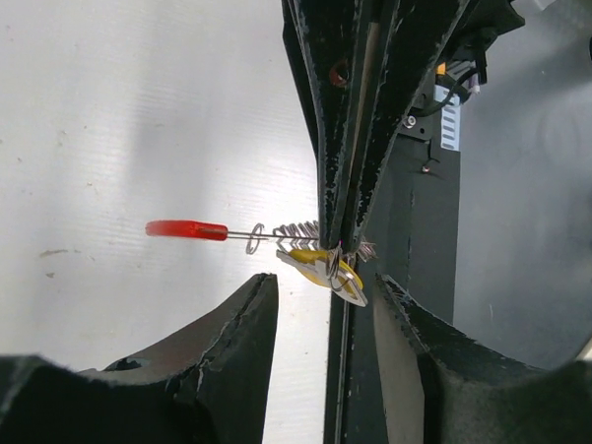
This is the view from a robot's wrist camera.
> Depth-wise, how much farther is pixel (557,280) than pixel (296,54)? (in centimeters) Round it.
41 centimeters
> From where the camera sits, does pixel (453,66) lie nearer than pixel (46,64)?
nope
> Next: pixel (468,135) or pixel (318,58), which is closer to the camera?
pixel (318,58)
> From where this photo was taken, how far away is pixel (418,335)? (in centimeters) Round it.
9 centimeters
